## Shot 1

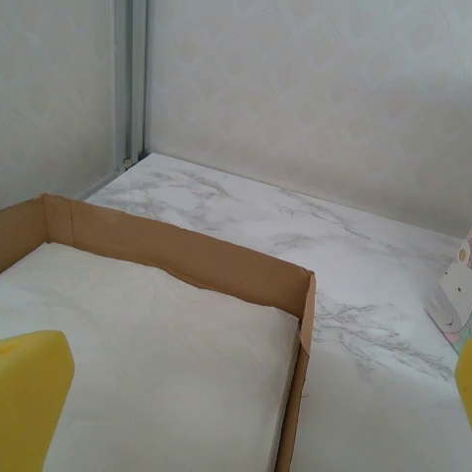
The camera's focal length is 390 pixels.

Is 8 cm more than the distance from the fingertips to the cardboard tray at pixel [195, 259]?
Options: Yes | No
No
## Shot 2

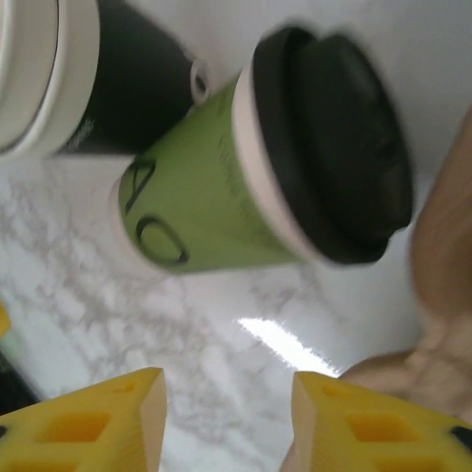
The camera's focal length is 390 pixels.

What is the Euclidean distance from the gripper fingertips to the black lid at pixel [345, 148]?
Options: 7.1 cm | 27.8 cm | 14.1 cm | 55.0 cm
7.1 cm
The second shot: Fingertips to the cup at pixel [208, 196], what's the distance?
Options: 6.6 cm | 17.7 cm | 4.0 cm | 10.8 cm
6.6 cm
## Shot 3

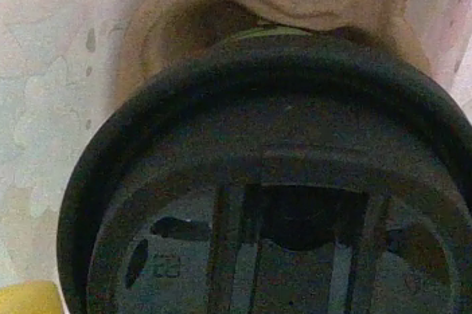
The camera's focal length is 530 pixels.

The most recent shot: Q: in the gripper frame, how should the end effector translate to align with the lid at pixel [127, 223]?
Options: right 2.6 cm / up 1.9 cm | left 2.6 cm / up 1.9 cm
left 2.6 cm / up 1.9 cm
